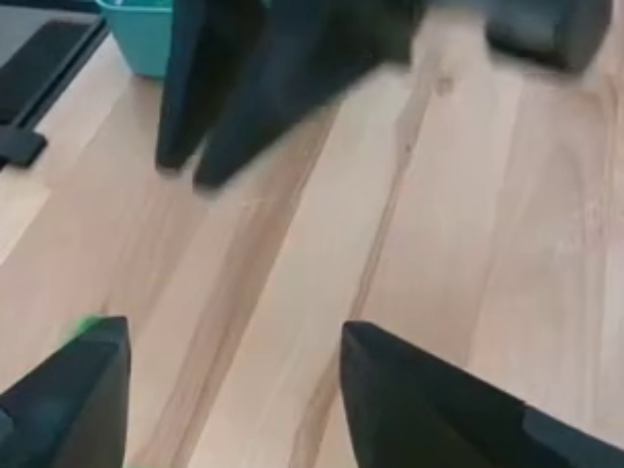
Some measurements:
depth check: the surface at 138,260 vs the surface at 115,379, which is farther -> That's the surface at 138,260.
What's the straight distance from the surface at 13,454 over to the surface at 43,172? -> My estimate is 348 mm.
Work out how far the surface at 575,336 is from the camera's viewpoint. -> That's 299 mm.
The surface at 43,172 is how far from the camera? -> 374 mm or so.
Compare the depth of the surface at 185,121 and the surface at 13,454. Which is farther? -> The more distant is the surface at 185,121.
